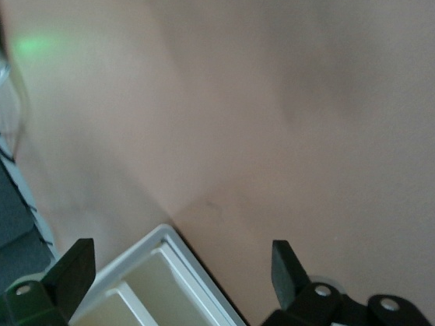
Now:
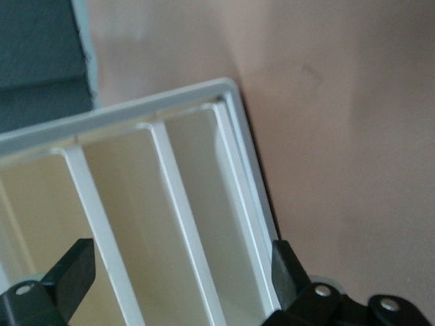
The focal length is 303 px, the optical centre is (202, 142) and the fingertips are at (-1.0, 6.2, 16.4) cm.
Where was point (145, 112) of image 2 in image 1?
[109, 282]
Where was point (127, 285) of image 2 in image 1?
out of view
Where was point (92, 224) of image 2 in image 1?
out of view
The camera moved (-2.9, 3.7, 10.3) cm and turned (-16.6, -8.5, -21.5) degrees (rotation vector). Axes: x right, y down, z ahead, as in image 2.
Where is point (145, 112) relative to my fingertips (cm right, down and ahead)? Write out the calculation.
In image 1: (109, 282)
Lens distortion: small
With the camera's turn undone = (109, 282) rotated by (16.6, 8.5, 21.5) degrees = (136, 154)
Parallax in y = 154 - 112 = 42 px
Pixels from centre = 154 - 142 = 12 px
Depth = (focal length * move down - pixels from centre * move ahead) / parallax = (303 * 3.7 - 12 * 10.3) / 42 = (1121.1 - 123.6) / 42 = 997.5 / 42 = 23.8 cm
Right of the camera = (x - centre x) * depth / focal length = (145 - 202) * 23.8 / 303 = -4.5 cm
Down from the camera = (y - centre y) * depth / focal length = (112 - 142) * 23.8 / 303 = -2.4 cm
Offset = (right, down, depth) - fingertips = (-4.5, -2.4, 23.8) - (-1.0, 6.2, 16.4) = (-3.5, -8.6, 7.4) cm
If I closed now, would that point be between the fingertips? no
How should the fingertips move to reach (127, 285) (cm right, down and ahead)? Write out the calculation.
In image 1: out of view, so can't triangulate
Estimated depth ~ 21.3 cm
Right of the camera ~ -5.3 cm
Down from the camera ~ 10.2 cm
Offset = (right, down, depth) - fingertips = (-5.3, 10.2, 21.3) - (-1.0, 6.2, 16.4) = (-4.3, 4.0, 4.9) cm
If I closed now, would that point be between the fingertips? no
